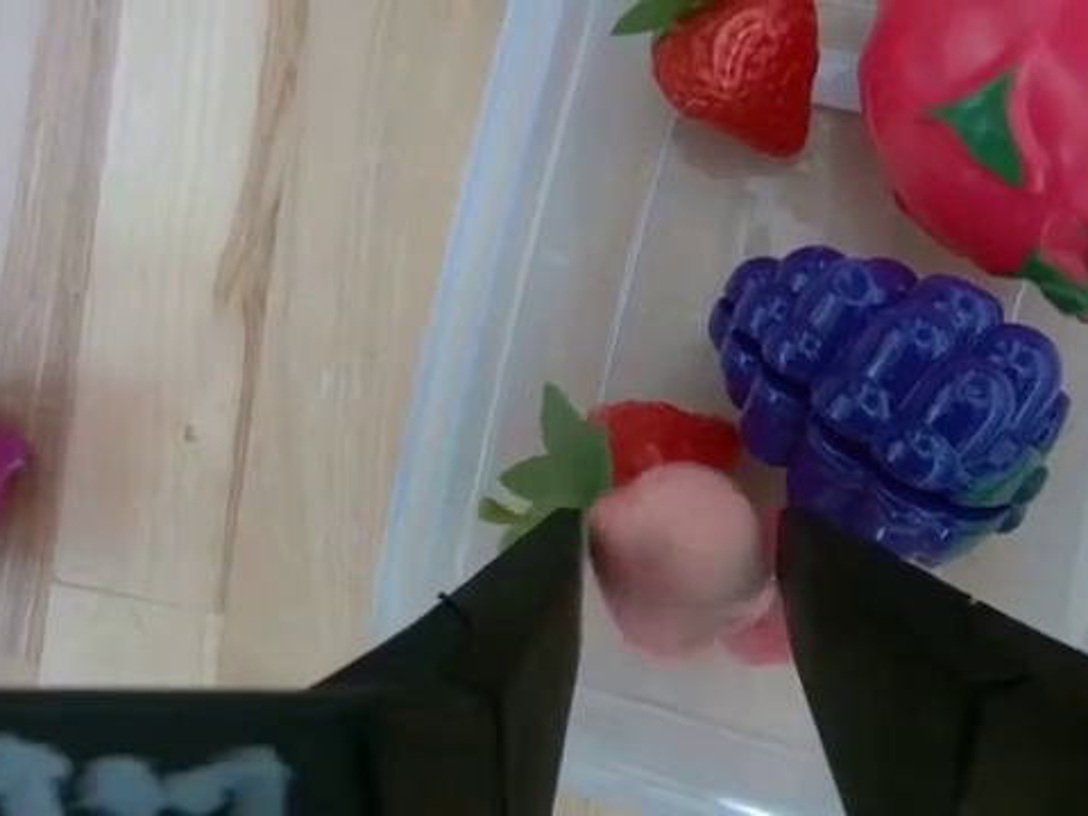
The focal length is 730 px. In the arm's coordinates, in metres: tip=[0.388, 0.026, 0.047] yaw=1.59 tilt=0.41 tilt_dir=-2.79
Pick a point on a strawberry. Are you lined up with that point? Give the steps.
Strawberry: pixel (733, 53)
Spot straight below the gripper: (676, 535)
Error right in the picture ≈ 0.010 m
Error up in the picture ≈ 0.084 m
Picture right, in the arm's axes = (cos(yaw), sin(yaw)) = (cos(1.59), sin(1.59)) = (-0.019, 1.000)
Picture up, in the arm's axes = (-sin(yaw), cos(yaw)) = (-1.000, -0.019)
Move = error right × picture right + error up × picture up = 0.010 × (-0.019, 1.000) + 0.084 × (-1.000, -0.019) = (-0.084, 0.008) m
Goal = tip + move = (0.388, 0.026) + (-0.084, 0.008) = (0.304, 0.034) m
Distance to move = √((-0.084)² + 0.008²) = 0.084 m
Lined up (within 0.02 m)? 0.084 ≥ 0.02, so no
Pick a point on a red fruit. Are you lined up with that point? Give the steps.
Red fruit: pixel (663, 434)
Spot straight below the gripper: (676, 535)
Error right in the picture ≈ -0.004 m
Error up in the picture ≈ 0.015 m
Picture right, in the arm's axes = (cos(yaw), sin(yaw)) = (cos(1.59), sin(1.59)) = (-0.019, 1.000)
Picture up, in the arm's axes = (-sin(yaw), cos(yaw)) = (-1.000, -0.019)
Move = error right × picture right + error up × picture up = -0.004 × (-0.019, 1.000) + 0.015 × (-1.000, -0.019) = (-0.015, -0.004) m
Goal = tip + move = (0.388, 0.026) + (-0.015, -0.004) = (0.373, 0.022) m
Distance to move = √((-0.015)² + (-0.004)²) = 0.016 m
Lined up (within 0.02 m)? 0.016 < 0.02, so yes
